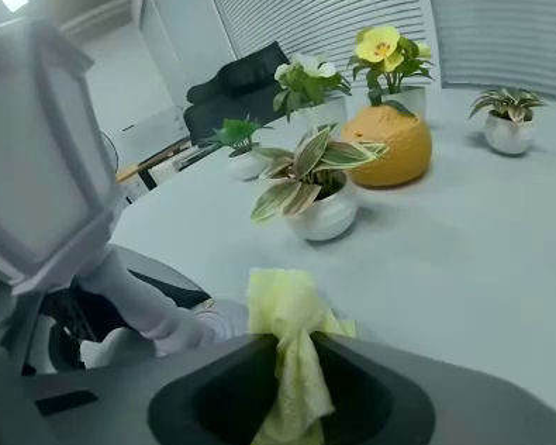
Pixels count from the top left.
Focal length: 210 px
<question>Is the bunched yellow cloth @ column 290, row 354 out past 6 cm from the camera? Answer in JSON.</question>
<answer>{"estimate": true}</answer>
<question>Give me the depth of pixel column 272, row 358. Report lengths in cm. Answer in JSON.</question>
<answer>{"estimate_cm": 9.2}</answer>
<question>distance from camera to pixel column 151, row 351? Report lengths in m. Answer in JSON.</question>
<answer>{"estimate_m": 0.141}</answer>
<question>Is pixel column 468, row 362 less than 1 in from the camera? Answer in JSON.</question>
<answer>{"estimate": false}</answer>
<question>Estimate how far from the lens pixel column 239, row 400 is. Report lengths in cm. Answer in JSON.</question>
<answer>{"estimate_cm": 6.9}</answer>
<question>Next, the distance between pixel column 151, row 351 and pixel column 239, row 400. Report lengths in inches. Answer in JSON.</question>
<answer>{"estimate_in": 4.6}</answer>
